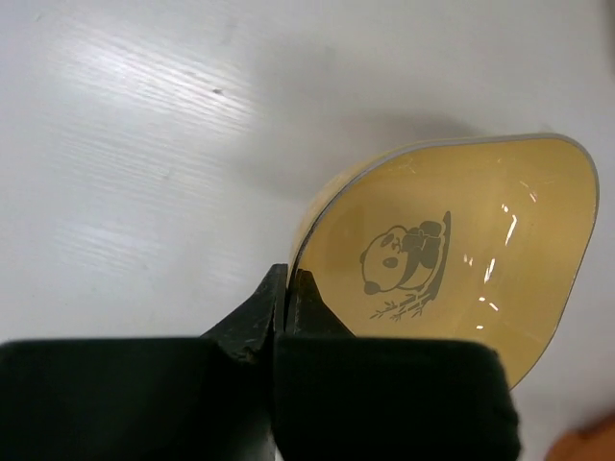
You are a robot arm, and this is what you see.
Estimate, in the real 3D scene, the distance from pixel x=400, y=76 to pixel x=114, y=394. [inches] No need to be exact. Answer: 10in
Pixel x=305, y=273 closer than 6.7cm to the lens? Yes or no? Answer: no
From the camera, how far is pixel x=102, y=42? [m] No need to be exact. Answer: 0.23m
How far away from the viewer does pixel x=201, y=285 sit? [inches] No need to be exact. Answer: 11in
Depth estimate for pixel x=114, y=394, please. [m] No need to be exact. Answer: 0.03m
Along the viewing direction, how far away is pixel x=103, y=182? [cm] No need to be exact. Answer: 26cm
